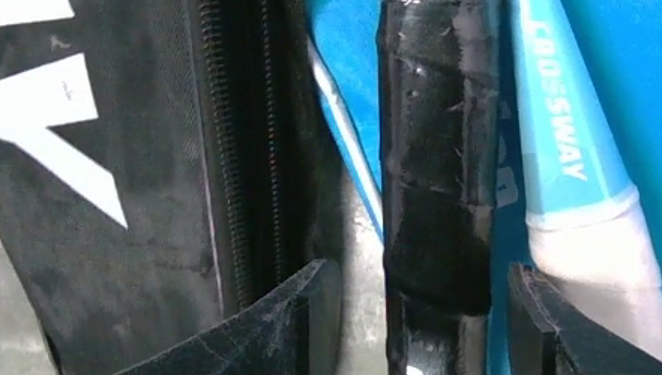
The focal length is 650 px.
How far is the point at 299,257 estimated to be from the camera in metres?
0.185

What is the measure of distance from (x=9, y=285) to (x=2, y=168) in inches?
3.12

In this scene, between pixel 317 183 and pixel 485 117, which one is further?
pixel 317 183

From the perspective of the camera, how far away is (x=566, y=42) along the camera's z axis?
122 millimetres

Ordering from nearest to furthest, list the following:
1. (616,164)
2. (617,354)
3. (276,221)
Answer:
1. (617,354)
2. (616,164)
3. (276,221)

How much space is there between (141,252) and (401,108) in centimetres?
9.0

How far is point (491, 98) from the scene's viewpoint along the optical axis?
0.124 metres

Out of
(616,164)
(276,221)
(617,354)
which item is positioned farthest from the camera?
(276,221)

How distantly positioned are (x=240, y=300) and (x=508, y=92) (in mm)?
90

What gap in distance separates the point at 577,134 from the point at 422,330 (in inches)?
2.17

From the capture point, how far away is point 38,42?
0.176m

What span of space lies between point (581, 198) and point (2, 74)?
15.1cm

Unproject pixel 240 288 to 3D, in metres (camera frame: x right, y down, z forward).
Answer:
(-0.022, 0.026, 0.175)

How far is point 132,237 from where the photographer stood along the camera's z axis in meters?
0.183

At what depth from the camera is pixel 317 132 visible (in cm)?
17.1

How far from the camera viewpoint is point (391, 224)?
0.140 meters

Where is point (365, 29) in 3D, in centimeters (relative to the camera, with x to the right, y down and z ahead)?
(0.9, -3.7, 15.5)

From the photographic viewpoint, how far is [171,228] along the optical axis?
0.176m

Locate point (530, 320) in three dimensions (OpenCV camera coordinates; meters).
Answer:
(0.032, 0.021, 0.100)

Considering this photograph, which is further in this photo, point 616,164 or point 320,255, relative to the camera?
point 320,255

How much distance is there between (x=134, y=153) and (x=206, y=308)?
4.4 centimetres

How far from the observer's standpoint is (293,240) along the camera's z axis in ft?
0.597

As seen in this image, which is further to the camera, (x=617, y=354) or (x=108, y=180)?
(x=108, y=180)
